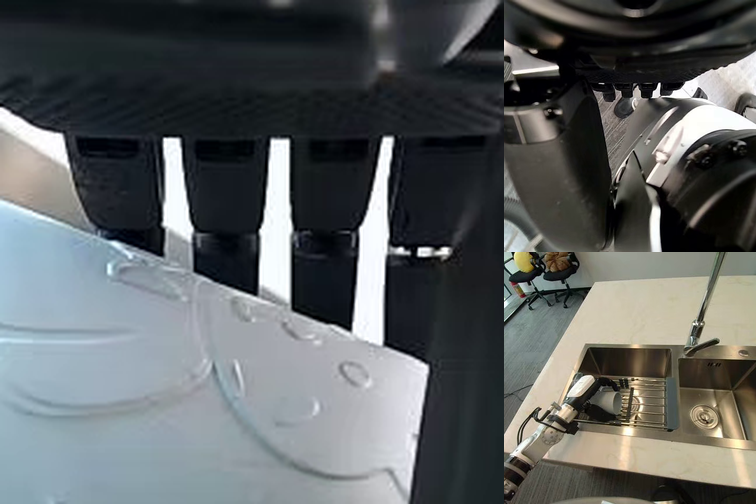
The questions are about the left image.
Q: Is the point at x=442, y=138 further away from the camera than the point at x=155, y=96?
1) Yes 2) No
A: 1)
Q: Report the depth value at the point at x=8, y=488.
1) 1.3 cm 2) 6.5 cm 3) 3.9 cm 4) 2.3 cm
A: 2)
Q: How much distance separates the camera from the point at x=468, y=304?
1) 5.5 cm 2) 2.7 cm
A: 1)
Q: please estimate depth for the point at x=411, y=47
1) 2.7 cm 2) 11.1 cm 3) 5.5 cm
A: 3)
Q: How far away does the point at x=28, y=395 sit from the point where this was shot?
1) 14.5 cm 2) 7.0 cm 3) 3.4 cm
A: 2)
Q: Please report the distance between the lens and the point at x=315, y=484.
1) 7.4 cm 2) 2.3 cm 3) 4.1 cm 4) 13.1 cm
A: 1)
